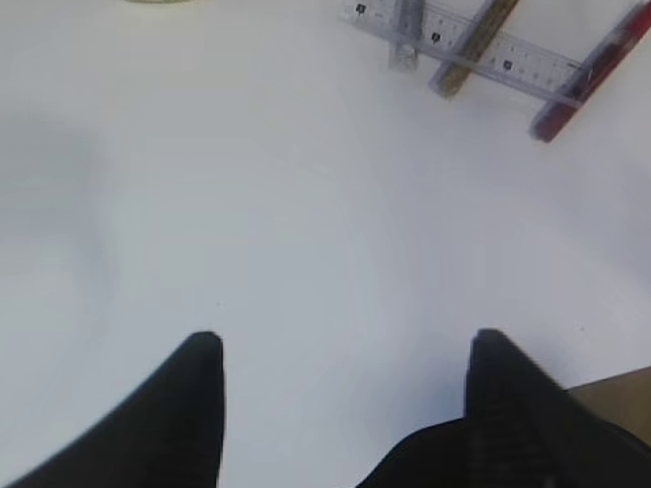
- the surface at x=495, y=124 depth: 429 millimeters
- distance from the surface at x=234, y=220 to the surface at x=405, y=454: 176 millimeters
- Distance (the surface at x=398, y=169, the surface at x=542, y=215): 100 millimeters
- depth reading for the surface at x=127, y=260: 387 millimeters
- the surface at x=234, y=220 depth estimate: 398 millimeters
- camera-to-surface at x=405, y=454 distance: 417 millimeters
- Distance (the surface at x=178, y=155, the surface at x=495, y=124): 202 millimeters
